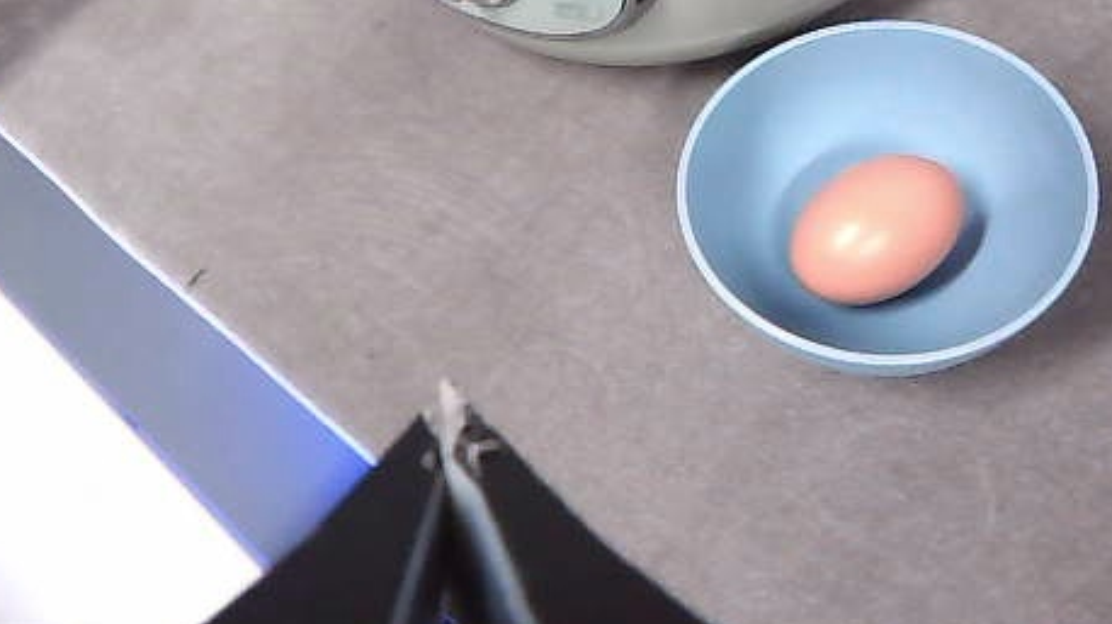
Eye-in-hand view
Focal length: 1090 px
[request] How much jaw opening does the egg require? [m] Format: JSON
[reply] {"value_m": 0.057}
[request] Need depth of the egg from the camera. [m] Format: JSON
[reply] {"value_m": 0.350}
